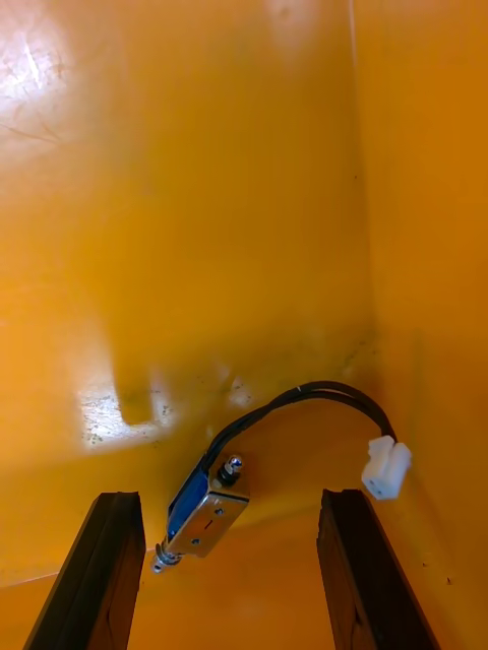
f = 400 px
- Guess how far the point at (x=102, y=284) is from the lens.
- The distance from the camera to the point at (x=102, y=284) is 91 mm.
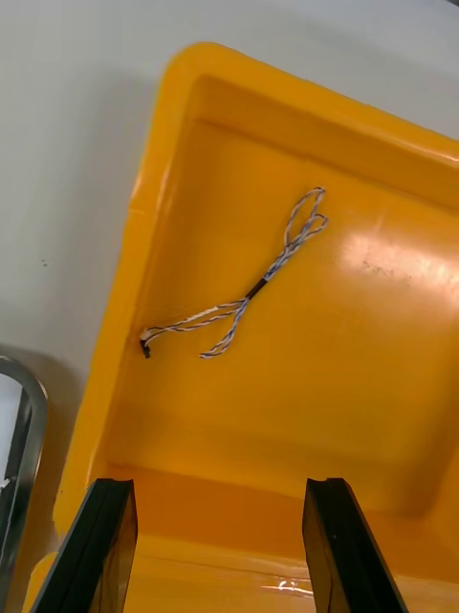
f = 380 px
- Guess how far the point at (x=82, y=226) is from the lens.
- The distance from the camera to the point at (x=82, y=226) is 266 mm.
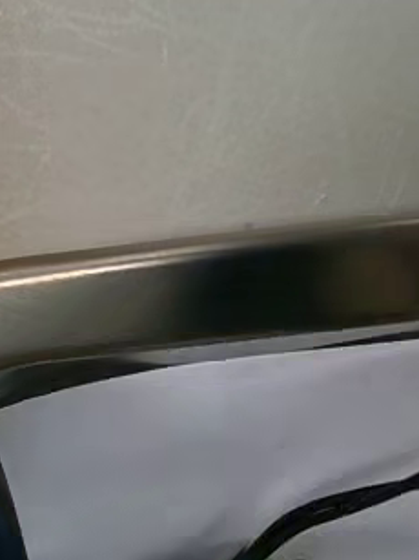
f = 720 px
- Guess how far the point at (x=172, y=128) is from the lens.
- The distance from the camera to the point at (x=172, y=128) is 104 mm.
